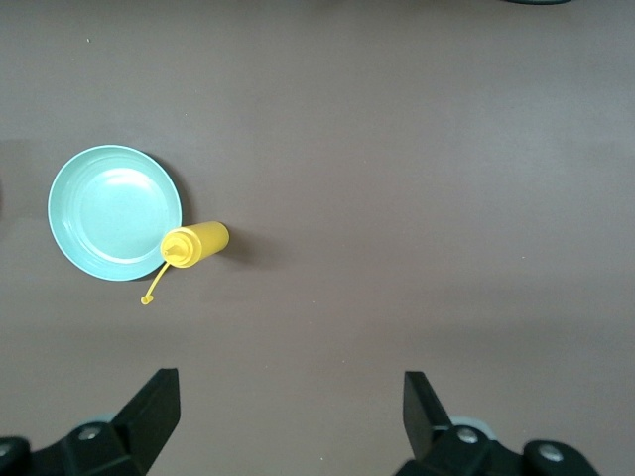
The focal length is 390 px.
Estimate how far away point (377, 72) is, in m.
0.551
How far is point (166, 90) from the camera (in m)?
0.561
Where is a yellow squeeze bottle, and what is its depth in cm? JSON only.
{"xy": [186, 245], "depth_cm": 43.3}
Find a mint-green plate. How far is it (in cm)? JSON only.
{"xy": [113, 198], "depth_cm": 57.5}
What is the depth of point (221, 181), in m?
0.574
